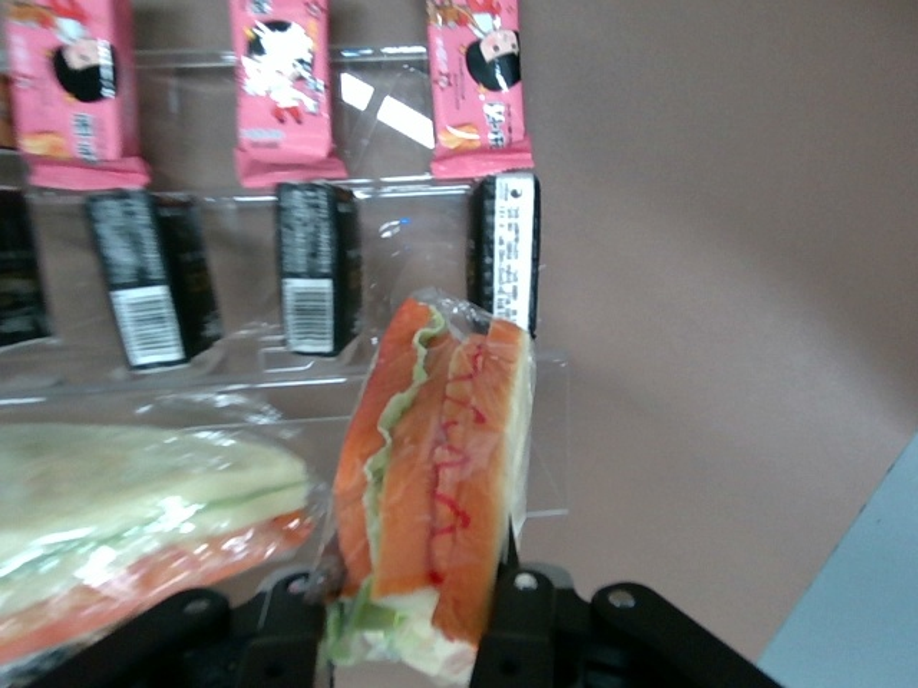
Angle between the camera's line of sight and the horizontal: 77°
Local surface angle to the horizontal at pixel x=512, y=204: 2°
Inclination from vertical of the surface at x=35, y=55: 89°
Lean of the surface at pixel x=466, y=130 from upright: 85°
